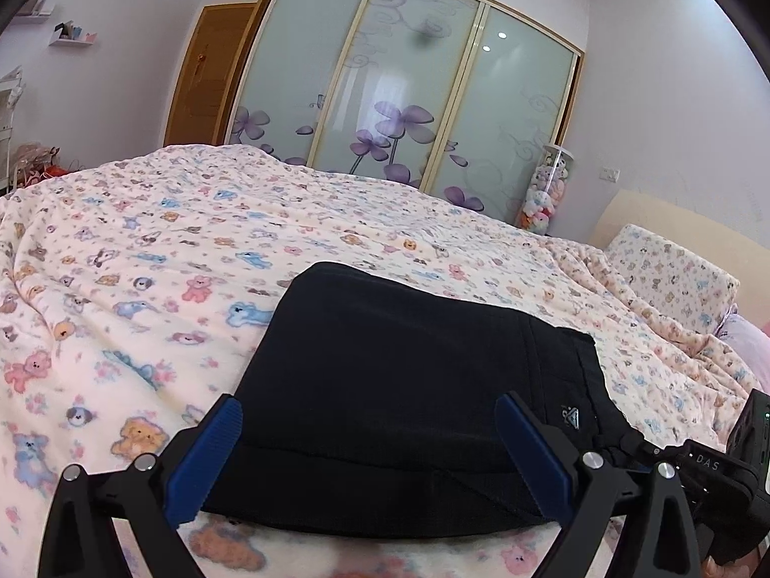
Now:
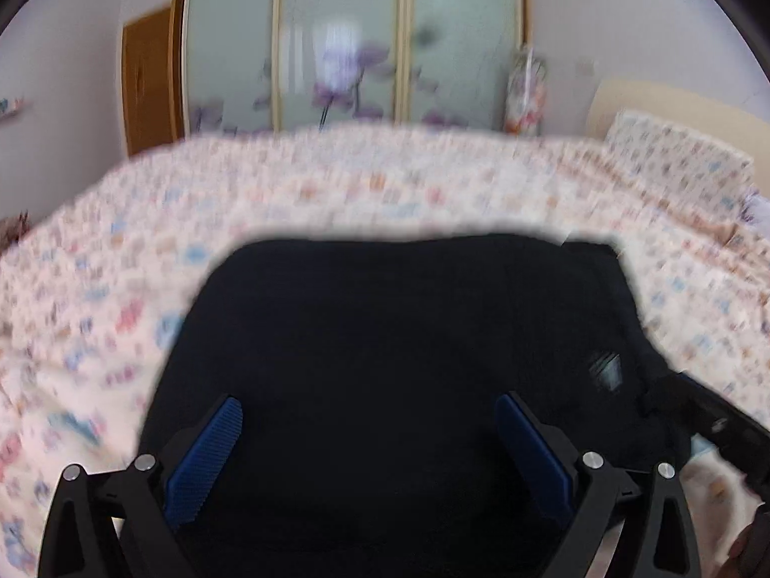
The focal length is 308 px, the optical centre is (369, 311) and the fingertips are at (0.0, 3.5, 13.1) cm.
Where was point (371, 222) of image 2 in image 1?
[405, 276]
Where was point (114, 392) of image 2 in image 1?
[180, 349]
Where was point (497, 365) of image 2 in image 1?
[501, 393]
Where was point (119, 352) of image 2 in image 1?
[182, 317]
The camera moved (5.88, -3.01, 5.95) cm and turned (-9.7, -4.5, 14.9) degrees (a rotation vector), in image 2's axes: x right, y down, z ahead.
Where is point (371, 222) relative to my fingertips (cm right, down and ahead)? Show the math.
In image 1: (405, 276)
Lens distortion: small
Without the rotation = (405, 276) rotated by (9.7, 4.5, -14.9) degrees = (414, 210)
Disparity in x = 414 - 371 = 43 px
Pixels from centre = 414 - 369 = 45 px
Depth = (focal length × move right - pixels from centre × move ahead) / disparity = (308 × 5.88 - 45 × 5.95) / 43 = (1811.04 - 267.75) / 43 = 1543.29 / 43 = 35.9 cm
Right of the camera ≈ 0.2 cm
Down from the camera ≈ -10.6 cm
Offset = (right, down, depth) - fingertips = (0.2, -10.6, 35.9) - (0.0, 3.5, 13.1) = (0.2, -14.1, 22.8) cm
Would the fingertips close on that exact spot? no
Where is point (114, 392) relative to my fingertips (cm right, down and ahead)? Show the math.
In image 1: (180, 349)
Lens distortion: too large to triangulate
Depth ≈ 14.9 cm
Right of the camera ≈ -17.2 cm
Down from the camera ≈ 5.5 cm
Offset = (right, down, depth) - fingertips = (-17.2, 5.5, 14.9) - (0.0, 3.5, 13.1) = (-17.2, 2.0, 1.8) cm
Would the fingertips close on that exact spot? no
